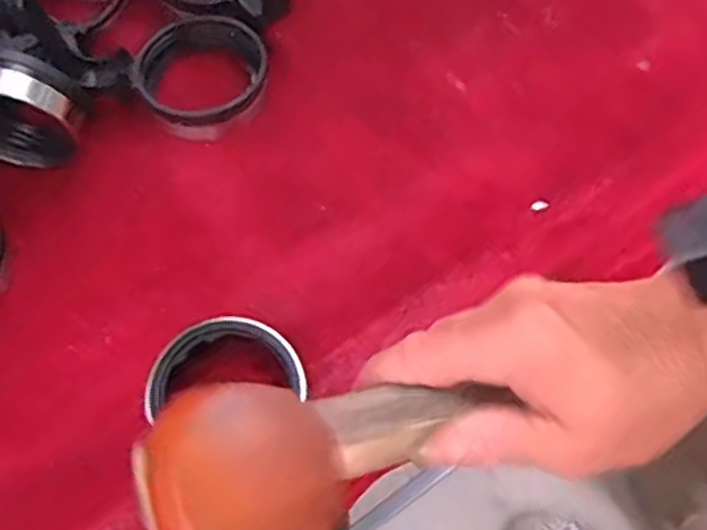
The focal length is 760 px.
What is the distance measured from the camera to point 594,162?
409 mm

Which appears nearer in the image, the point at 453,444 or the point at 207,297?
the point at 453,444

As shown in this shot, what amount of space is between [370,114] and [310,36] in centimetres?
6.1

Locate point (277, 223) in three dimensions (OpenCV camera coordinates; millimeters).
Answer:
(-40, -22, 394)

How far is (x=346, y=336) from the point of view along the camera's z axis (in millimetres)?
368

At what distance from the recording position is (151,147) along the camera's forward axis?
16.09 inches

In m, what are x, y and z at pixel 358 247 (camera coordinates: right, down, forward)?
(0.003, -0.009, 0.390)

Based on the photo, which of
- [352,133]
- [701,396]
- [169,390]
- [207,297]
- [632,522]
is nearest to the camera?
[701,396]

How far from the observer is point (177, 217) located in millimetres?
393

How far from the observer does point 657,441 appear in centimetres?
26.1

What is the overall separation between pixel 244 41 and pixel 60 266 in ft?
0.532

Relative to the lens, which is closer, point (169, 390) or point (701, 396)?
point (701, 396)

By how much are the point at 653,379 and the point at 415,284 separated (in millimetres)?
141

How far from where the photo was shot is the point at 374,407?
27.6cm

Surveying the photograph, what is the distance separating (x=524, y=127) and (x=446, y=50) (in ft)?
0.220

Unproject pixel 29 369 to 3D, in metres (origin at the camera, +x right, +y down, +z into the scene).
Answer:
(-0.155, 0.050, 0.354)

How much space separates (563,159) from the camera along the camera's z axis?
0.409m

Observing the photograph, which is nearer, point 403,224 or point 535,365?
point 535,365

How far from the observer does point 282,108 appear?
0.418 m

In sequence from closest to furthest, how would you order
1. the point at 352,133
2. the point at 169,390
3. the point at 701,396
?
the point at 701,396, the point at 169,390, the point at 352,133

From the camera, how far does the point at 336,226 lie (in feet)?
1.293

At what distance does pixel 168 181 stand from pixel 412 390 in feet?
0.635
